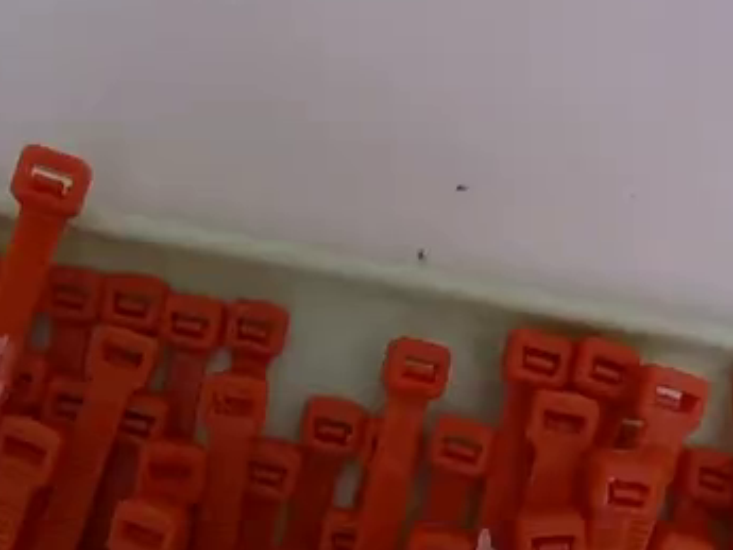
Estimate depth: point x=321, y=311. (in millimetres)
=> Around 130 millimetres
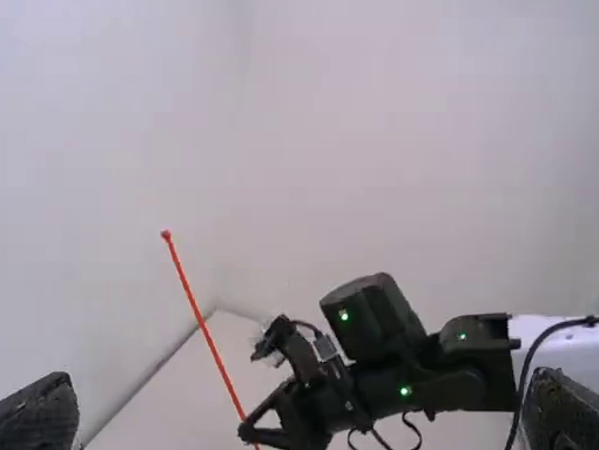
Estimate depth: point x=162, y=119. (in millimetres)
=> Around 679 millimetres
